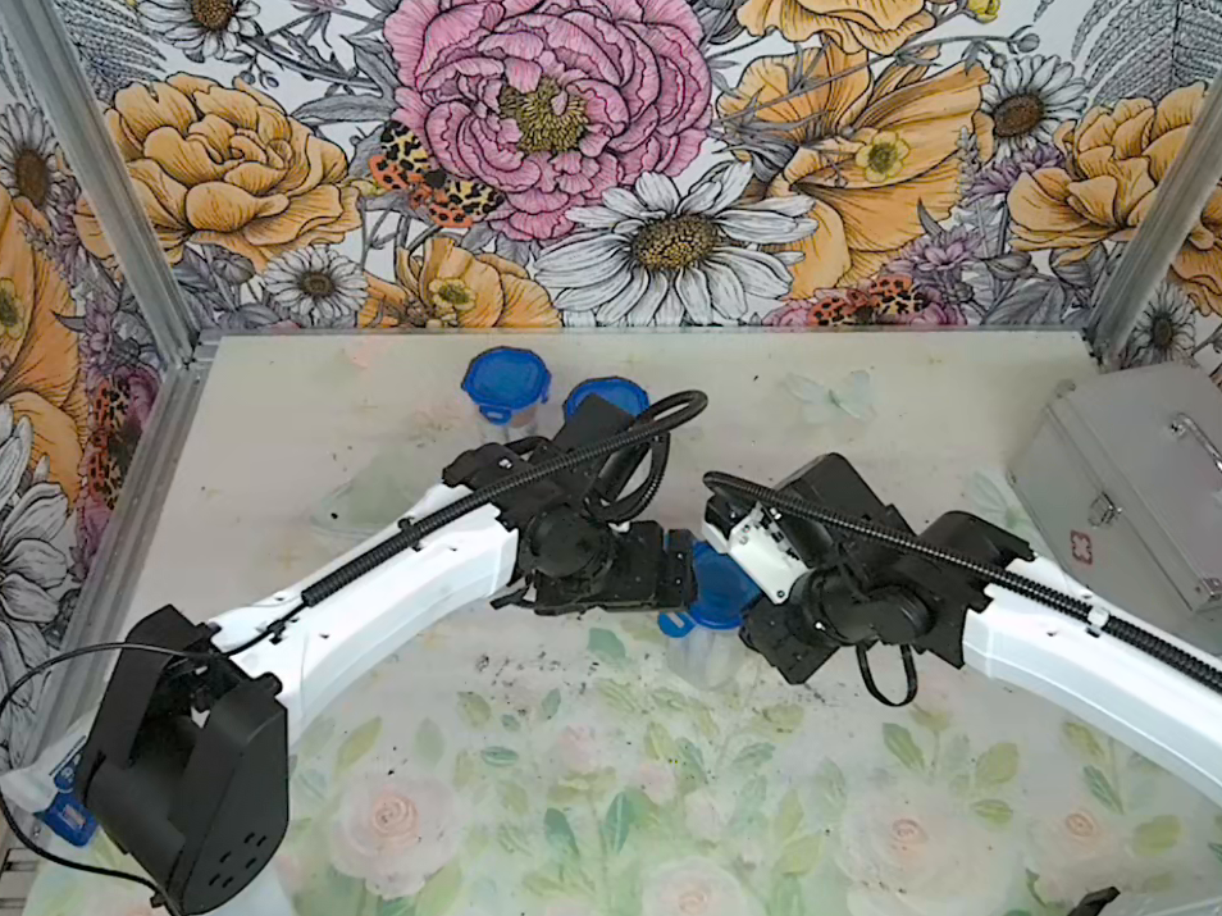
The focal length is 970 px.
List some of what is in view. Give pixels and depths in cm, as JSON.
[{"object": "blue lid on cup", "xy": [502, 379], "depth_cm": 100.9}, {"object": "silver metal case", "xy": [1156, 468], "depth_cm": 91.4}]
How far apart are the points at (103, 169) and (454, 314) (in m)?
0.426
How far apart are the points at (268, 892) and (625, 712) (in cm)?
41.4
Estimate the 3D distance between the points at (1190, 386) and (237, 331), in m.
1.109
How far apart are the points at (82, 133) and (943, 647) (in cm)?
97.0
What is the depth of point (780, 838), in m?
0.850
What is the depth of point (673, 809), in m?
0.864
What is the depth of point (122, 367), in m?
1.142
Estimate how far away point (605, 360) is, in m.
1.234
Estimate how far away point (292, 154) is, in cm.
107.4
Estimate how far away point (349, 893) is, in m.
0.817
